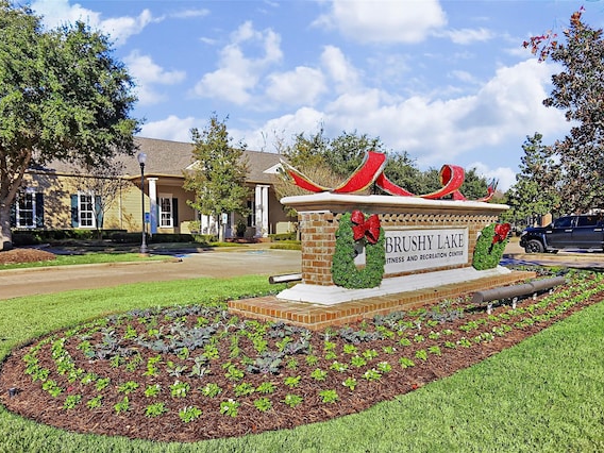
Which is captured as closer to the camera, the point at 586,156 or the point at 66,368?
the point at 66,368

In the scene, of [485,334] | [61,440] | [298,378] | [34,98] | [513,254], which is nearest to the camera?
[61,440]

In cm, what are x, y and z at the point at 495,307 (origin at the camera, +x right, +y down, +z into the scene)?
(287, 121, 741)

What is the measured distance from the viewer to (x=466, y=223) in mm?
9464

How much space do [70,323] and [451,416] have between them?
505 cm

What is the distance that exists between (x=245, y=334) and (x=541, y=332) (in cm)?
355

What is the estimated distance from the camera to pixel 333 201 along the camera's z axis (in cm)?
649

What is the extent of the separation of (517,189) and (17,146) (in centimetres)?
3224

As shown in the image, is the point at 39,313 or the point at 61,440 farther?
the point at 39,313

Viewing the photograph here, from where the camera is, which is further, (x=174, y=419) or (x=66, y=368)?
(x=66, y=368)

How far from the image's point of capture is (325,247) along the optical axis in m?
6.65

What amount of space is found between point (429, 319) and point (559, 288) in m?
4.61

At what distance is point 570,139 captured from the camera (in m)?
11.4

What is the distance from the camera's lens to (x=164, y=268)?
1518 centimetres

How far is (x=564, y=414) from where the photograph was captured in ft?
11.8

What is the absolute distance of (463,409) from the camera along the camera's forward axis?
3.61 meters

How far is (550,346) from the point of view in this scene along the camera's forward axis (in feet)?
17.5

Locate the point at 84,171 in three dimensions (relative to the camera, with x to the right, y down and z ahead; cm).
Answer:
(-1158, -292, 2633)

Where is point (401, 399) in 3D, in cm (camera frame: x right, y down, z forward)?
(76, 132, 381)

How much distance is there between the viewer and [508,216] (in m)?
35.2

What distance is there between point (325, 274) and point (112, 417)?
143 inches

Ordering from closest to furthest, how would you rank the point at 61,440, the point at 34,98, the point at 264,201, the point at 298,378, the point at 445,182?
the point at 61,440 → the point at 298,378 → the point at 445,182 → the point at 34,98 → the point at 264,201

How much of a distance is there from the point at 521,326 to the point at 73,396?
5.09 m
